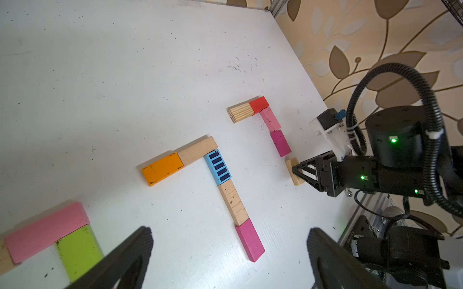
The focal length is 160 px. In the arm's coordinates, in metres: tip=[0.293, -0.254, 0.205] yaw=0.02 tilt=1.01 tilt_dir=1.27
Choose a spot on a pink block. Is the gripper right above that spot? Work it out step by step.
Pink block: at (41, 235)
Spot straight below the gripper: (175, 232)
Gap right in the picture: about -0.143 m
Gap up in the picture: about -0.002 m
Picture right, in the arm's axes = (cos(yaw), sin(yaw)) = (cos(0.02), sin(0.02)) = (1.000, 0.020)
Picture up, in the arm's axes = (-sin(yaw), cos(yaw)) = (-0.020, 1.000)
Move = gap right * picture right + gap up * picture up = -0.143 * (1.000, 0.020) + (-0.002) * (-0.020, 1.000) = (-0.143, -0.005) m
New position = tip + move = (0.293, -0.254) + (-0.143, -0.005) = (0.150, -0.259) m
Distance to move = sqrt((-0.143)^2 + (-0.005)^2) = 0.143 m
Lined up (within 0.02 m)? 0.143 >= 0.02, so no
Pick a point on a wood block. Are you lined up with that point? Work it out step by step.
Wood block: at (193, 153)
Spot straight below the gripper: (175, 232)
Gap right in the picture: about 0.012 m
Gap up in the picture: about 0.118 m
Picture right, in the arm's axes = (cos(yaw), sin(yaw)) = (cos(0.02), sin(0.02)) = (1.000, 0.020)
Picture up, in the arm's axes = (-sin(yaw), cos(yaw)) = (-0.020, 1.000)
Move = gap right * picture right + gap up * picture up = 0.012 * (1.000, 0.020) + 0.118 * (-0.020, 1.000) = (0.010, 0.118) m
New position = tip + move = (0.293, -0.254) + (0.010, 0.118) = (0.303, -0.136) m
Distance to move = sqrt(0.010^2 + 0.118^2) = 0.118 m
Lined up (within 0.02 m)? 0.118 >= 0.02, so no
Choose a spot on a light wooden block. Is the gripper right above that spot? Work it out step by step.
Light wooden block: at (240, 112)
Spot straight below the gripper: (175, 232)
Gap right in the picture: about 0.107 m
Gap up in the picture: about 0.227 m
Picture right, in the arm's axes = (cos(yaw), sin(yaw)) = (cos(0.02), sin(0.02)) = (1.000, 0.020)
Picture up, in the arm's axes = (-sin(yaw), cos(yaw)) = (-0.020, 1.000)
Move = gap right * picture right + gap up * picture up = 0.107 * (1.000, 0.020) + 0.227 * (-0.020, 1.000) = (0.102, 0.229) m
New position = tip + move = (0.293, -0.254) + (0.102, 0.229) = (0.395, -0.025) m
Distance to move = sqrt(0.102^2 + 0.229^2) = 0.251 m
Lined up (within 0.02 m)? 0.251 >= 0.02, so no
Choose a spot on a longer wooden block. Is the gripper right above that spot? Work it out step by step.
Longer wooden block: at (237, 210)
Spot straight below the gripper: (175, 232)
Gap right in the picture: about 0.100 m
Gap up in the picture: about 0.032 m
Picture right, in the arm's axes = (cos(yaw), sin(yaw)) = (cos(0.02), sin(0.02)) = (1.000, 0.020)
Picture up, in the arm's axes = (-sin(yaw), cos(yaw)) = (-0.020, 1.000)
Move = gap right * picture right + gap up * picture up = 0.100 * (1.000, 0.020) + 0.032 * (-0.020, 1.000) = (0.099, 0.034) m
New position = tip + move = (0.293, -0.254) + (0.099, 0.034) = (0.392, -0.220) m
Distance to move = sqrt(0.099^2 + 0.034^2) = 0.105 m
Lined up (within 0.02 m)? 0.105 >= 0.02, so no
